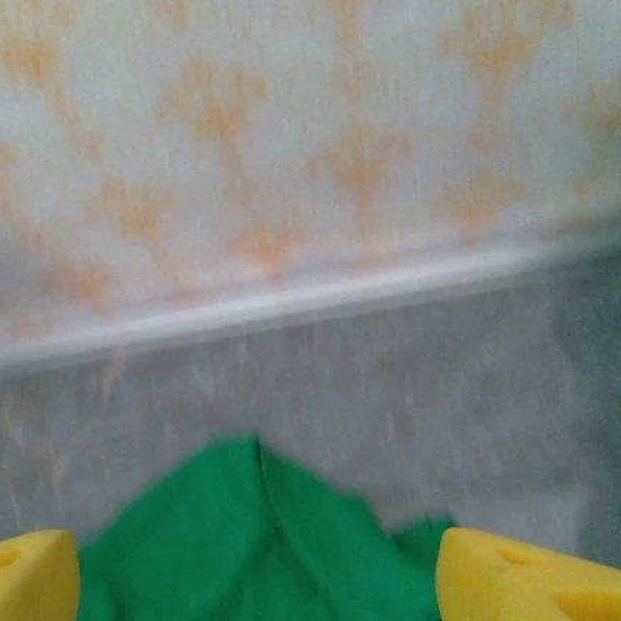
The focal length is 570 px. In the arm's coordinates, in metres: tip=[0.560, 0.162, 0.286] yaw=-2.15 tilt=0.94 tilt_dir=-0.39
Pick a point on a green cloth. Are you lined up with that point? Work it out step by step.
Green cloth: at (248, 579)
Where the gripper would land, going straight down: (370, 602)
Error right in the image ≈ -0.071 m
Error up in the image ≈ 0.013 m
Image right, in the arm's axes = (cos(yaw), sin(yaw)) = (cos(-2.15), sin(-2.15)) = (-0.547, -0.837)
Image up, in the arm's axes = (-sin(yaw), cos(yaw)) = (0.837, -0.547)
Move = error right × image right + error up × image up = -0.071 × (-0.547, -0.837) + 0.013 × (0.837, -0.547) = (0.050, 0.052) m
New position = tip + move = (0.560, 0.162) + (0.050, 0.052) = (0.610, 0.214) m
Length of the move = √(0.050² + 0.052²) = 0.072 m
Lined up (within 0.02 m)? 0.072 ≥ 0.02, so no
